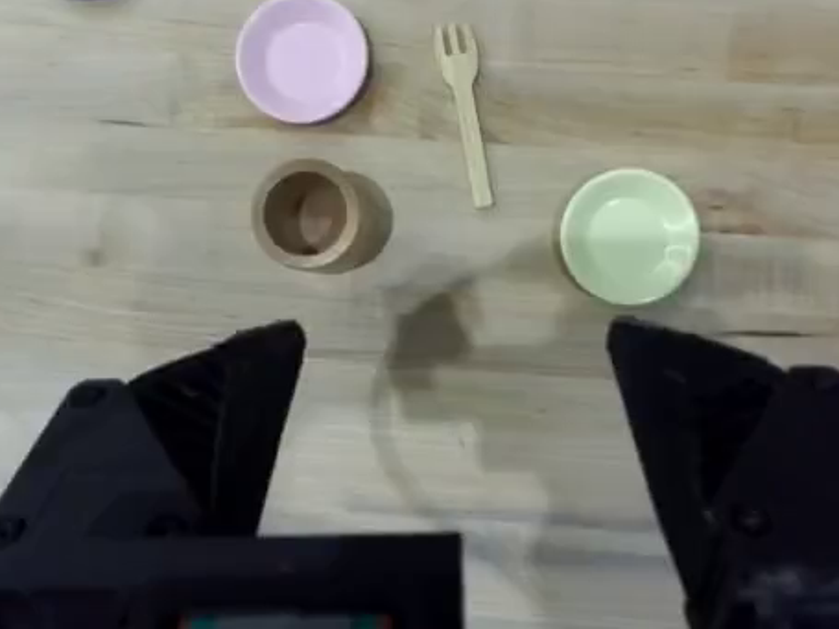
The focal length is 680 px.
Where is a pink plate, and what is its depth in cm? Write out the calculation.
Pixel: (301, 39)
Endpoints: (236, 58), (367, 58)
Apparent span = 367 - 236 = 131 px
Physical span ≈ 7.7 cm
Depth = focal length * physical span / apparent span = 680 * 7.7 / 131 = 40.0 cm
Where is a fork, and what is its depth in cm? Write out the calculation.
Pixel: (456, 48)
Endpoints: (454, 23), (470, 187)
Apparent span = sqrt((470 - 454)^2 + (187 - 23)^2) = 165 px
Physical span ≈ 10.0 cm
Depth = focal length * physical span / apparent span = 680 * 10.0 / 165 = 41.2 cm
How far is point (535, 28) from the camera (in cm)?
40.6
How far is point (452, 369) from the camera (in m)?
0.403
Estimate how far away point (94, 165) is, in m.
0.414
